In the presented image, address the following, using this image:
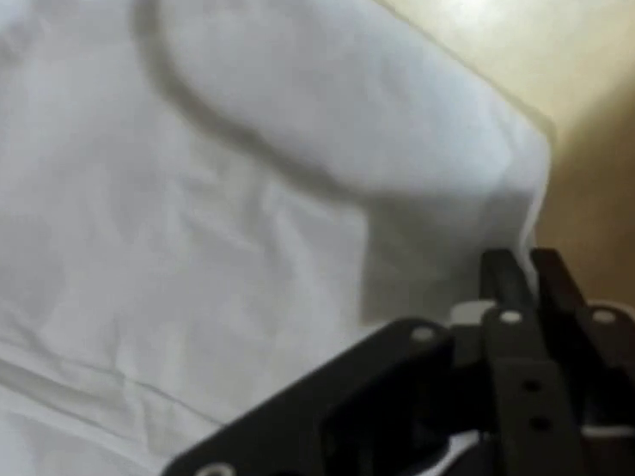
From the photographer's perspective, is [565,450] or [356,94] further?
[356,94]

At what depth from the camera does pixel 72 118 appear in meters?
0.150

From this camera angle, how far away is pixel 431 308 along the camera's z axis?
173 mm

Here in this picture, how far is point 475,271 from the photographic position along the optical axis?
0.563ft

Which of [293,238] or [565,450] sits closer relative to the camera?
[565,450]

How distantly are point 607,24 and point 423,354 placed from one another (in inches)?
4.54

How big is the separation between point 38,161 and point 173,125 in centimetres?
3.0

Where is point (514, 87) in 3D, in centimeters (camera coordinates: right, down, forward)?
(5.4, -4.1, 16.6)

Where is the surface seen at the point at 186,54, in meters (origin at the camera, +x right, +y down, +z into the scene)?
(-0.029, -0.042, 0.151)

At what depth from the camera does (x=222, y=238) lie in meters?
0.159

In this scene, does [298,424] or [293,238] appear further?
[293,238]

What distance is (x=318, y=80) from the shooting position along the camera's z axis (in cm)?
15.8

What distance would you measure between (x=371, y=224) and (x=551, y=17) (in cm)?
7.5

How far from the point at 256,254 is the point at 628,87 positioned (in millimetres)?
115

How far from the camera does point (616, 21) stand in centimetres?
16.8

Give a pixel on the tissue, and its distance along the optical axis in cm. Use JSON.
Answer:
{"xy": [143, 198], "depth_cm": 15.4}

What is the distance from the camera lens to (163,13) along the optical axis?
0.489 ft

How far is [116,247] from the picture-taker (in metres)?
0.155
